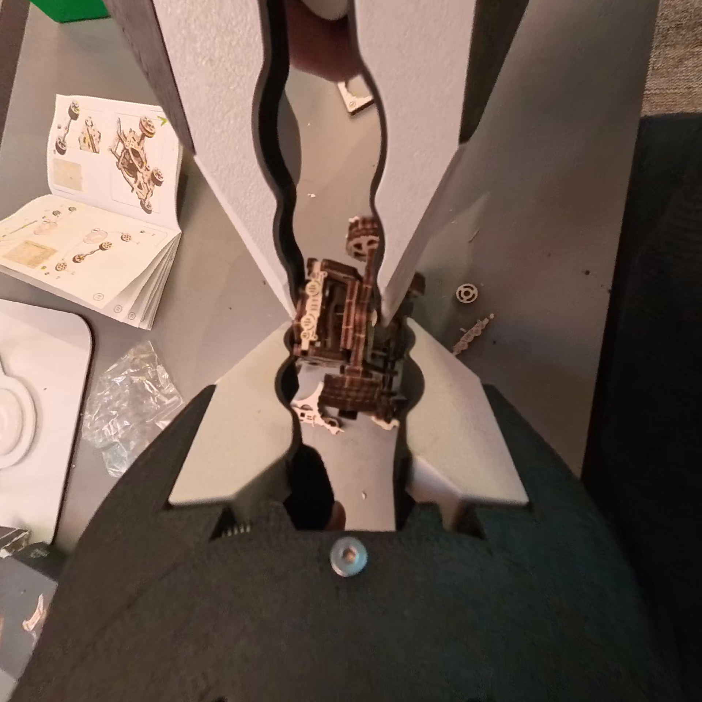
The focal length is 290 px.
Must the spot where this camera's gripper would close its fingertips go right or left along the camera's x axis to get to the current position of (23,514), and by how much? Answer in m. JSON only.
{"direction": "left", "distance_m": 0.300}

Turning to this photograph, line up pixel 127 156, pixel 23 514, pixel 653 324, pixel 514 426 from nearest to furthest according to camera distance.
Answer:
pixel 514 426
pixel 653 324
pixel 127 156
pixel 23 514

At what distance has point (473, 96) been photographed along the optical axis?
0.225ft

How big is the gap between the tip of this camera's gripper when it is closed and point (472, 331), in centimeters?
8.5

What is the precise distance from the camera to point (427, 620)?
0.139 ft

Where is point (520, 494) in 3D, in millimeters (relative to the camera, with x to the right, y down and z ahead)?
(36, 30, 62)

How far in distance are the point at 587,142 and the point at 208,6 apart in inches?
8.64

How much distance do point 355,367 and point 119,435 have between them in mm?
233

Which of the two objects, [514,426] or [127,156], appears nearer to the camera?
[514,426]

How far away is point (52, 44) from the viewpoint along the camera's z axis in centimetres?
30.3

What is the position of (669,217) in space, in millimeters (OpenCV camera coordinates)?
(182, -77, 169)

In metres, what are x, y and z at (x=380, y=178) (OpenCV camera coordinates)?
(0.008, -0.047, 0.081)

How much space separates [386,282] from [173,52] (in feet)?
0.26

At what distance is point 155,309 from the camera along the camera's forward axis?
0.25 metres

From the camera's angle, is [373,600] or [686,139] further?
[686,139]

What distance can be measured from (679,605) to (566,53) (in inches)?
12.77

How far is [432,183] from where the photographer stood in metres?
0.08

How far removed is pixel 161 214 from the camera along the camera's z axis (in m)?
0.25

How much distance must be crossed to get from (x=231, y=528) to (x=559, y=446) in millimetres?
190

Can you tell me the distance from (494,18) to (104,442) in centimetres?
31.9

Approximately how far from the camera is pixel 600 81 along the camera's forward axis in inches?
7.17

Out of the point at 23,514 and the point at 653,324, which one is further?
the point at 23,514

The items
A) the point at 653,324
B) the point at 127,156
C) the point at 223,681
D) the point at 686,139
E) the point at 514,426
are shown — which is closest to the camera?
the point at 223,681

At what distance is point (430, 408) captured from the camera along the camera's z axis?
83 millimetres

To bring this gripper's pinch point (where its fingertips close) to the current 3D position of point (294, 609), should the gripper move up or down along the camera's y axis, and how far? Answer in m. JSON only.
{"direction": "down", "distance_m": 0.053}

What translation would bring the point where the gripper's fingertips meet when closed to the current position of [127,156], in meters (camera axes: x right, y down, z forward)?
(-0.186, -0.146, 0.093)

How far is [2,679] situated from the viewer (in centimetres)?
26.9
